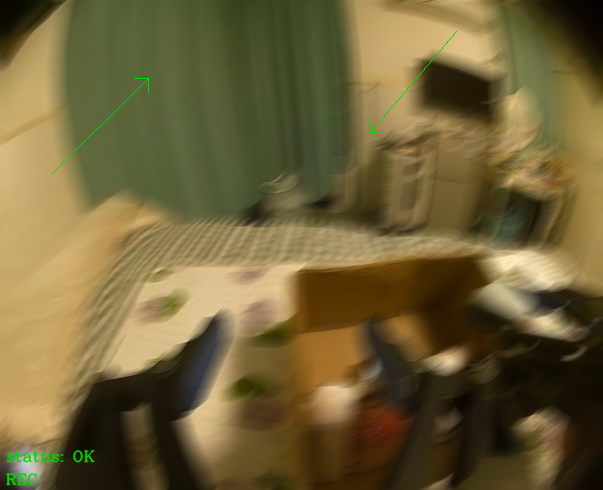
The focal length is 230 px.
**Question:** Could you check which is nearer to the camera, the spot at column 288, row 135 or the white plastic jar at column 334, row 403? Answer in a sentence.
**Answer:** The white plastic jar at column 334, row 403 is nearer the lens.

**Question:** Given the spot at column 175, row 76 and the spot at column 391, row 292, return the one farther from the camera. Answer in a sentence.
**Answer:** The farther one is the spot at column 175, row 76.

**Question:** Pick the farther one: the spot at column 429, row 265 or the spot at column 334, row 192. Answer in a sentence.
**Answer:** The spot at column 334, row 192 lies farther out.

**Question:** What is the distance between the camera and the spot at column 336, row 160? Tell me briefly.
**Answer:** Roughly 189.9 centimetres from the viewpoint.

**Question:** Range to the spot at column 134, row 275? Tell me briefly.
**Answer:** Close to 34.7 centimetres.

